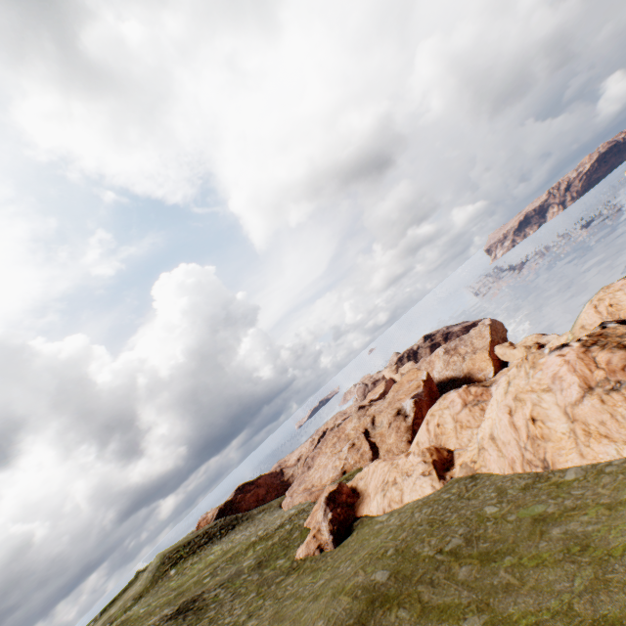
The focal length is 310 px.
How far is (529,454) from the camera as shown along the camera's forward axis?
20016mm

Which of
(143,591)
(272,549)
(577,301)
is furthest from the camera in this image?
(577,301)

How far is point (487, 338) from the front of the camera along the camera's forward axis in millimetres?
70250

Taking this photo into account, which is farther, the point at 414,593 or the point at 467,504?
the point at 467,504

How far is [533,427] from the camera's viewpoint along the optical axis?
20.3 meters

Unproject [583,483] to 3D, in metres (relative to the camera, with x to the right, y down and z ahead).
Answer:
(13.58, 8.57, 15.72)

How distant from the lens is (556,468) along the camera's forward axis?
728 inches

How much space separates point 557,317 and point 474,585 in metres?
73.8

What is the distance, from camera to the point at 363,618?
45.6ft

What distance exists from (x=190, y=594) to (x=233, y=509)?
130 ft

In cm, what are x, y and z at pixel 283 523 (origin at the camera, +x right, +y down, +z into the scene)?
(-402, 2839, 4216)

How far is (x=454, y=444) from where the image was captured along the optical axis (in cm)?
3156

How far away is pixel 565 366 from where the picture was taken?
19859mm

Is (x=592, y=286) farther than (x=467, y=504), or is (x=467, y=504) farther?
(x=592, y=286)

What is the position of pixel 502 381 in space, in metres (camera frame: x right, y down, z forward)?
(14.81, 5.40, 24.50)

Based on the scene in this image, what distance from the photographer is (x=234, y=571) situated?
104ft

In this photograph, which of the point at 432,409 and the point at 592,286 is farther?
the point at 592,286

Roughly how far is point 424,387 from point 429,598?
1838 inches

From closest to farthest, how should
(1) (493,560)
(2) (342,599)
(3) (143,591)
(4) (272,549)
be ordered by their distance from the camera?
(1) (493,560) < (2) (342,599) < (4) (272,549) < (3) (143,591)

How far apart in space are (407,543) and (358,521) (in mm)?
14217

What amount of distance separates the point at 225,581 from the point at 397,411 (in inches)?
1325

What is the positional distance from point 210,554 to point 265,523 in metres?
8.94

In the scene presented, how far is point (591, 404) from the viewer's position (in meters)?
18.1
